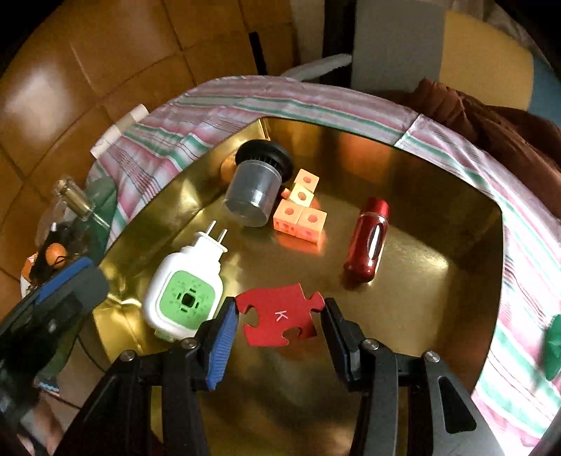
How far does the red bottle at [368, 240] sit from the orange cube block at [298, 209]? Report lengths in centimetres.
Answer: ~6.0 centimetres
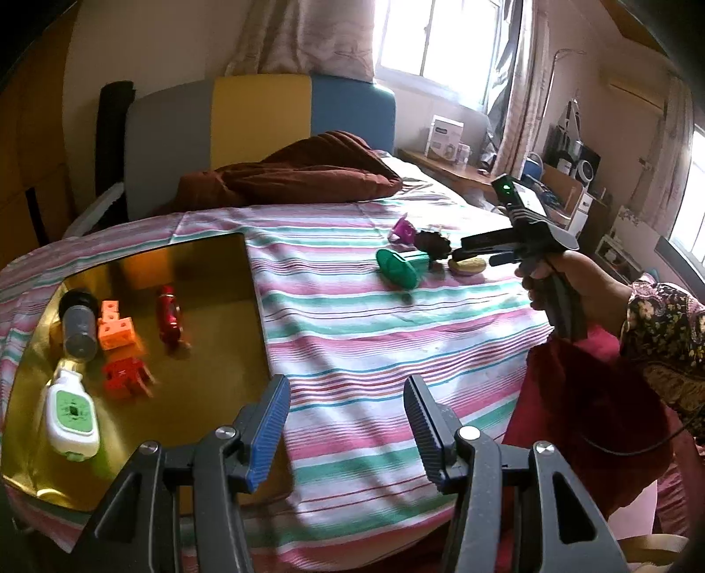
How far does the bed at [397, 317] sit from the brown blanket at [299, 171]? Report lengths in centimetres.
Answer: ~40.9 centimetres
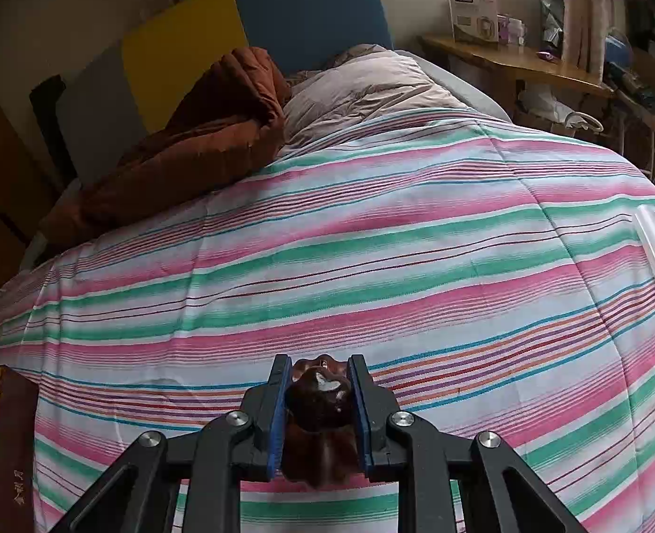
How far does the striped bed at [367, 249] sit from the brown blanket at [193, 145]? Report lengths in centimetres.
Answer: ~22.0 centimetres
